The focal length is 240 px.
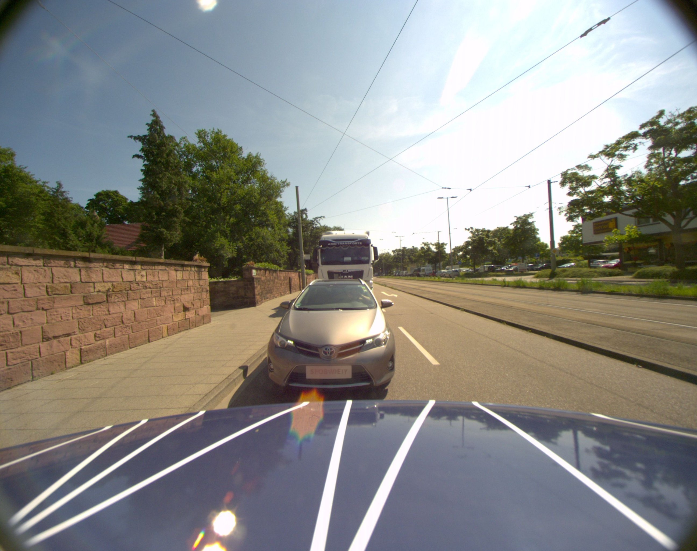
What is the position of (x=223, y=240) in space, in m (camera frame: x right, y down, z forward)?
(-12.22, -3.63, 23.67)

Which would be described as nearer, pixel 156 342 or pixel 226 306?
pixel 156 342

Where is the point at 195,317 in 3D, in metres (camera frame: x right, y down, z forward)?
(-4.64, 1.17, 7.37)

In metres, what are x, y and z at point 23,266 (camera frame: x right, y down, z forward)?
(-4.75, -0.17, 3.56)

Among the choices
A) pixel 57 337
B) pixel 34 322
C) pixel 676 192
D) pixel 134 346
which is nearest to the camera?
pixel 34 322

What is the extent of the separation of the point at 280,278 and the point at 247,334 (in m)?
11.3

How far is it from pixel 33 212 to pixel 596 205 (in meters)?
50.0

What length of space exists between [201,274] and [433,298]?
38.2 feet

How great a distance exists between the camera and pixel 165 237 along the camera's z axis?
531 inches

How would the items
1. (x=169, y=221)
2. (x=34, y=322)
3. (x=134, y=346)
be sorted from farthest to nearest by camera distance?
(x=169, y=221)
(x=134, y=346)
(x=34, y=322)

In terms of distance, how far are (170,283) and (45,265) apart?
2.67 m

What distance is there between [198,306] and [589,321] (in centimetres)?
1139

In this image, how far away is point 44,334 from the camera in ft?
12.2

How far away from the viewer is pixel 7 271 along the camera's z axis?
3378 millimetres

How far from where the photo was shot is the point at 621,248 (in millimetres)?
27566

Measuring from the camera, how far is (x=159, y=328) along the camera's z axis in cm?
596

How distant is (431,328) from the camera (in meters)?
7.34

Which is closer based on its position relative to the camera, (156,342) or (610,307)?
(156,342)

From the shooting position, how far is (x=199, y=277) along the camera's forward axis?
774 centimetres

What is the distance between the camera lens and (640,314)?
7208mm

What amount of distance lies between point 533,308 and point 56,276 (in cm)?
1296

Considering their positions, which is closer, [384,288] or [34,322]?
[34,322]

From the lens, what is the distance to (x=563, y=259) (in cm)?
5949
